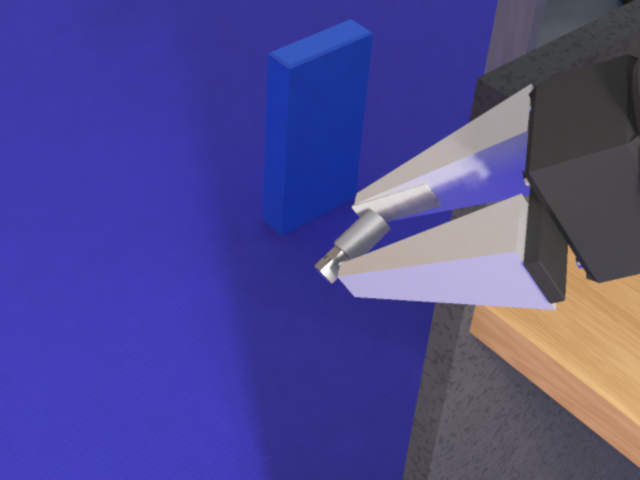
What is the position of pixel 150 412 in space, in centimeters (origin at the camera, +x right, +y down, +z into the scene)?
(-24.3, 24.7, 154.9)

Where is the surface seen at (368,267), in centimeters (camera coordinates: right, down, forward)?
(1.8, 1.0, 40.2)

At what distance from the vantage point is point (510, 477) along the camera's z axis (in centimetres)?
81.6

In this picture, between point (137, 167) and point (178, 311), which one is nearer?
point (178, 311)

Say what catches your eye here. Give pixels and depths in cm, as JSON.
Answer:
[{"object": "plug", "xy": [353, 243], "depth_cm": 42.5}]

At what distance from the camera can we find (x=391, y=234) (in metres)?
1.862

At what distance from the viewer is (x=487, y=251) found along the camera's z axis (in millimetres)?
363

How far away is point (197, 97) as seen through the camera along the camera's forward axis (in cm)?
212.6

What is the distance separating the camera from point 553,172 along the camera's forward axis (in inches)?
13.83

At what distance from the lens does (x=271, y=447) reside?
4.976 feet

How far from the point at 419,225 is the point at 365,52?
33.6 cm

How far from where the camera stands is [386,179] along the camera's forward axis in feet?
1.421

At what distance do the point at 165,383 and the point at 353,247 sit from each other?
1208 millimetres

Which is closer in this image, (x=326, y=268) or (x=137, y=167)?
(x=326, y=268)

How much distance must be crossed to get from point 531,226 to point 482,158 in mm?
49

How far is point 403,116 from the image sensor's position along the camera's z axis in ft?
6.955

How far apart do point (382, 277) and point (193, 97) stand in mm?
1772

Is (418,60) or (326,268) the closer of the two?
(326,268)
